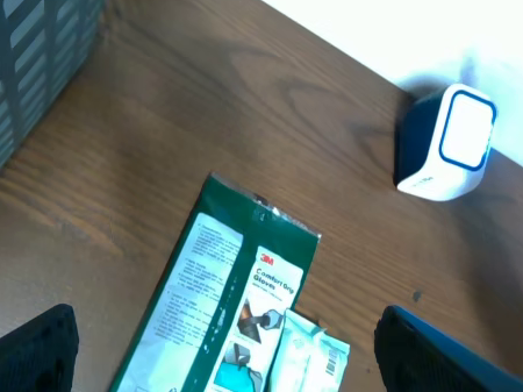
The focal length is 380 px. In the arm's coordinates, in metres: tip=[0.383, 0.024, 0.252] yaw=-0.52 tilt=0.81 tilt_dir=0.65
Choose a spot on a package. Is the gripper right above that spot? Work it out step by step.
Package: pixel (203, 344)
Going straight down, the gripper lands at: (108, 305)
Offset right in the image ≈ 0.083 m
Offset up in the image ≈ -0.033 m
Image right, in the arm's axes = (cos(yaw), sin(yaw)) = (cos(-0.52), sin(-0.52)) = (0.868, -0.497)
Image up, in the arm's axes = (-sin(yaw), cos(yaw)) = (0.497, 0.868)
Move = offset right * image right + offset up * image up = 0.083 * (0.868, -0.497) + (-0.033) * (0.497, 0.868) = (0.056, -0.070) m
Target = tip + move = (0.383, 0.024) + (0.056, -0.070) = (0.439, -0.046) m
Distance to move = sqrt(0.056^2 + (-0.070)^2) = 0.090 m
Lined up (within 0.02 m)? 0.090 >= 0.02, so no
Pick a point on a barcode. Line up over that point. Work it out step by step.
Barcode: pixel (332, 353)
Going straight down, the gripper lands at: (108, 305)
Offset right in the image ≈ 0.219 m
Offset up in the image ≈ -0.045 m
Image right, in the arm's axes = (cos(yaw), sin(yaw)) = (cos(-0.52), sin(-0.52)) = (0.868, -0.497)
Image up, in the arm's axes = (-sin(yaw), cos(yaw)) = (0.497, 0.868)
Move = offset right * image right + offset up * image up = 0.219 * (0.868, -0.497) + (-0.045) * (0.497, 0.868) = (0.168, -0.148) m
Target = tip + move = (0.383, 0.024) + (0.168, -0.148) = (0.551, -0.124) m
Distance to move = sqrt(0.168^2 + (-0.148)^2) = 0.224 m
Lined up to begin with (within 0.02 m)? 0.224 >= 0.02, so no
